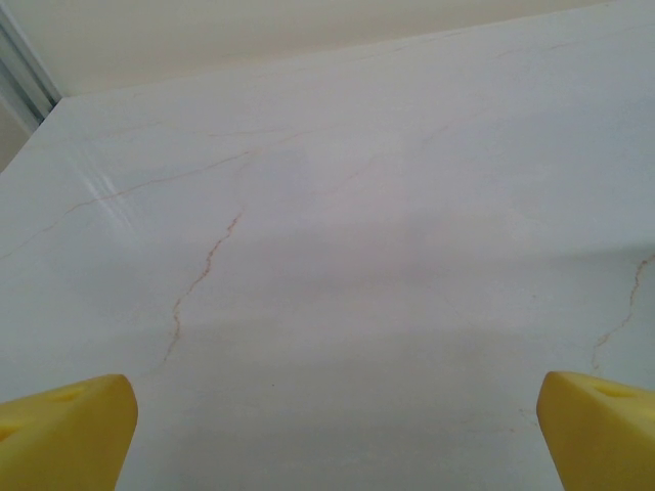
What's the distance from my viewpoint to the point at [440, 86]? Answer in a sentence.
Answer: From the lens, the point at [440, 86] is about 0.311 meters away.
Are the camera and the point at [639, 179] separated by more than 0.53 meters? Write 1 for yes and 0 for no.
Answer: 0
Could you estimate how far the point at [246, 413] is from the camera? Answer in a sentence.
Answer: The estimated depth of the point at [246, 413] from the camera is 0.162 meters.
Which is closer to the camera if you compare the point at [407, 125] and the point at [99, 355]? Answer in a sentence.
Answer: Of the point at [407, 125] and the point at [99, 355], the camera is closer to the point at [99, 355].
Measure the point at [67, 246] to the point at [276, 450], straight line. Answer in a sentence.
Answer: The point at [67, 246] and the point at [276, 450] are 0.191 meters apart.
